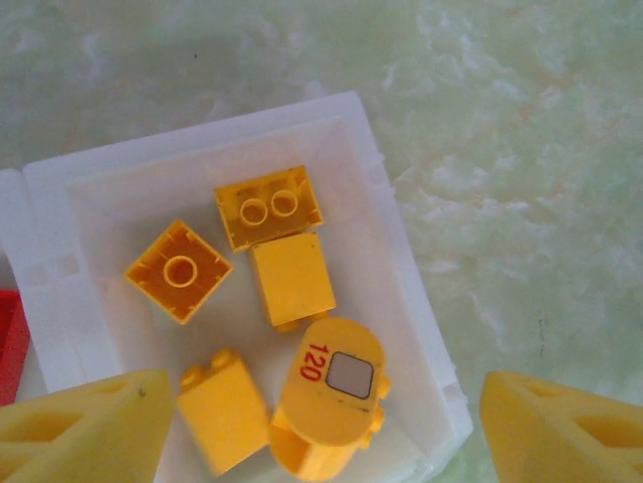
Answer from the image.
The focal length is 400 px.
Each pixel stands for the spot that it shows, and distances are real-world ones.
[request] Judging from the image, how far is the spot at pixel (294,445) from the spot at pixel (271,315)?
[reply] roughly 5.5 centimeters
[request] The spot at pixel (328,428) is how far from the camera?
[reply] roughly 14.0 centimeters
[request] Work out how far the spot at pixel (336,183) is from the camera's viewpoint.
[reply] roughly 18.0 centimeters
[request] Please verify whether the lens is less than 7 centimeters from the spot at pixel (271,315).
[reply] no
